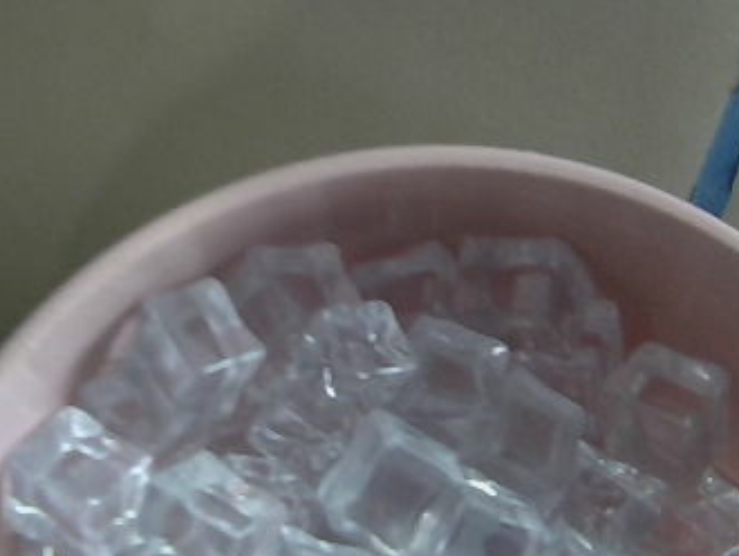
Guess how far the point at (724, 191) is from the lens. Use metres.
About 0.316 metres
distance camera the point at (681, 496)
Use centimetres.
About 27.4 centimetres
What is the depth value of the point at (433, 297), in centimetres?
About 26.4 centimetres
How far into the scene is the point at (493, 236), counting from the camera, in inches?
About 10.1 inches
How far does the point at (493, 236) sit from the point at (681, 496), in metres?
About 0.085 metres
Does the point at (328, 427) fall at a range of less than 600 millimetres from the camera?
Yes
